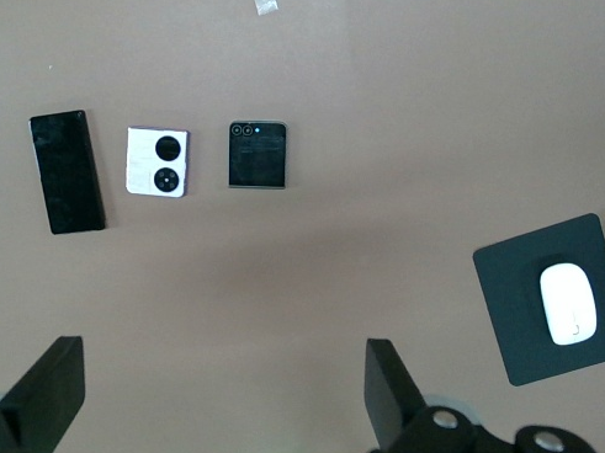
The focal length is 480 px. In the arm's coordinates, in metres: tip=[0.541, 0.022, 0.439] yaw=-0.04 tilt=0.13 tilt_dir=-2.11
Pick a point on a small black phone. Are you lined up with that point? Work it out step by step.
Small black phone: pixel (256, 154)
Spot straight below the gripper: (270, 147)
Offset right in the image: about -0.018 m
Offset up in the image: about -0.010 m
Image right, in the arm's axes = (cos(yaw), sin(yaw)) = (cos(-0.04), sin(-0.04)) = (0.999, -0.040)
Image up, in the arm's axes = (-sin(yaw), cos(yaw)) = (0.040, 0.999)
Move = offset right * image right + offset up * image up = -0.018 * (0.999, -0.040) + (-0.010) * (0.040, 0.999) = (-0.018, -0.009) m
New position = tip + move = (0.541, 0.022) + (-0.018, -0.009) = (0.523, 0.013) m
Distance to move = sqrt((-0.018)^2 + (-0.009)^2) = 0.02012 m
Lined up (within 0.02 m)? 0.02012 >= 0.02, so no
